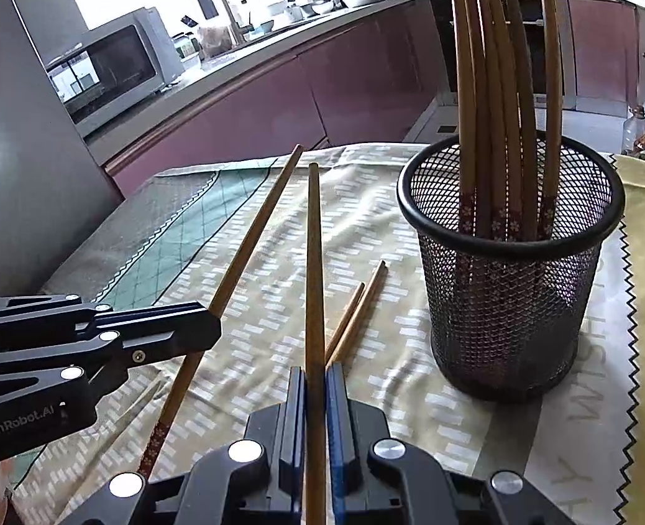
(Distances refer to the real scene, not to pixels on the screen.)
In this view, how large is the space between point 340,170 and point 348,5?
1.640 metres

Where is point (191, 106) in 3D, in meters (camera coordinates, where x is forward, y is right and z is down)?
(0.794, -0.298, -0.364)

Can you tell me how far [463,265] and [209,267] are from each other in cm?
24.4

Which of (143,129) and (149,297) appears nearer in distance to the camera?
(149,297)

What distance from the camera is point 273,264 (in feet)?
0.969

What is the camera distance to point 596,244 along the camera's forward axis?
0.312 feet

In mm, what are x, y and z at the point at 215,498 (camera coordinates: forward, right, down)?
(61, -20, 45)

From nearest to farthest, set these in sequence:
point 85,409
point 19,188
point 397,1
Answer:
point 85,409 < point 19,188 < point 397,1

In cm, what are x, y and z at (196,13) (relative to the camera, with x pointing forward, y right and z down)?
(147.6, -58.7, -120.4)

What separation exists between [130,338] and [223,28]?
163.4 centimetres

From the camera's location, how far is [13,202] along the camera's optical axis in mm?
428

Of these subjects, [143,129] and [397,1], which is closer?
[143,129]

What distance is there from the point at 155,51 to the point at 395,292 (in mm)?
956

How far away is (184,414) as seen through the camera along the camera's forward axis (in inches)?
8.23

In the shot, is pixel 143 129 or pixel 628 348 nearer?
pixel 628 348

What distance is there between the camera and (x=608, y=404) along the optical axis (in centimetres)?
13.4

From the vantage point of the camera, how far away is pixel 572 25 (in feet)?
4.841

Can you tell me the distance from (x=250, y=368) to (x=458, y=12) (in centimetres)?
22.6

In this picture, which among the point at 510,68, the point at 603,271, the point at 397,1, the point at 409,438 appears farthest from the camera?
the point at 397,1

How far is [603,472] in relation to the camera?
4.45 inches

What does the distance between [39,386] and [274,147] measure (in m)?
1.037

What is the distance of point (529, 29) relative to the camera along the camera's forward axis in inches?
65.20

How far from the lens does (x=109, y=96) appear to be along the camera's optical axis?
790mm
